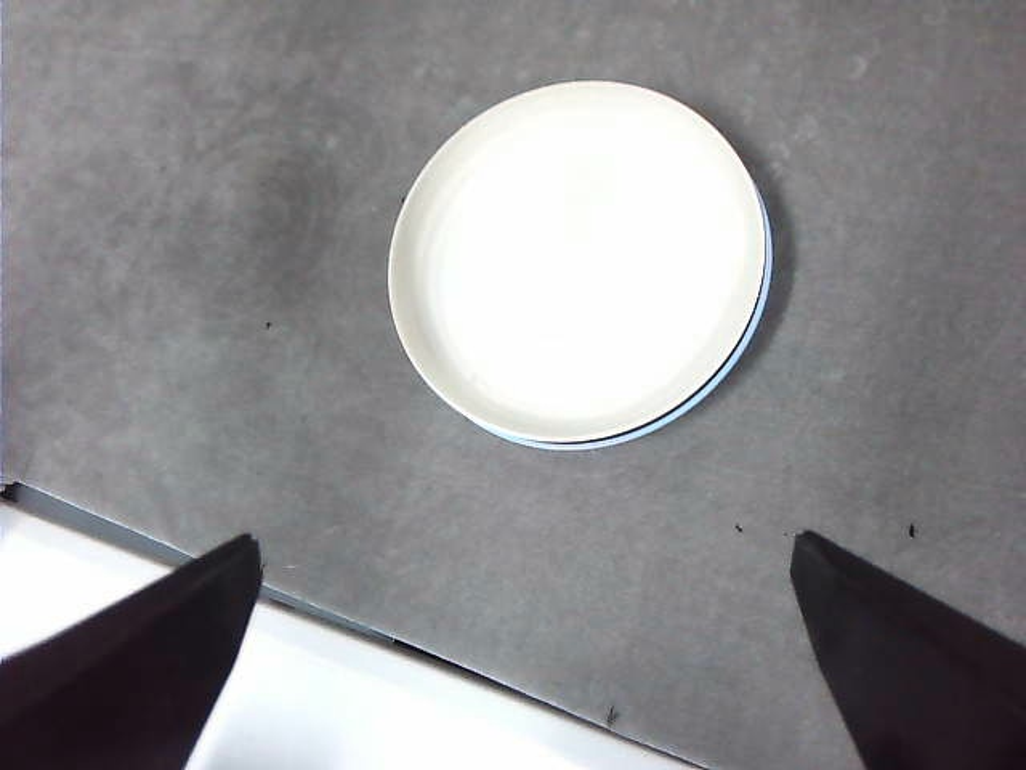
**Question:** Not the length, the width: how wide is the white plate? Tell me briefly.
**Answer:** Around 0.205 metres, I'd say.

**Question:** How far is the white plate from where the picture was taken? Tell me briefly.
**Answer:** 0.413 metres.

